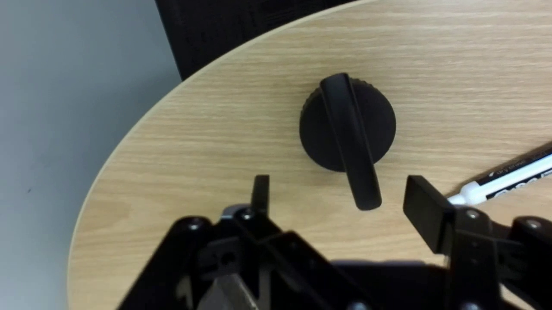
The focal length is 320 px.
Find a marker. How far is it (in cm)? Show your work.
Pixel: (512, 177)
Edges: (498, 170), (507, 191)
Span in the image = √((507 - 498)² + (191 - 170)²) = 23 px
Physical span ≈ 1.7 cm
Distance = focal length · physical span / span in the image = 320 · 1.7 / 23 = 23.7 cm
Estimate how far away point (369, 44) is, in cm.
21.9
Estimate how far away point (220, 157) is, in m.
0.263
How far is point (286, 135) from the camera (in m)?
0.251
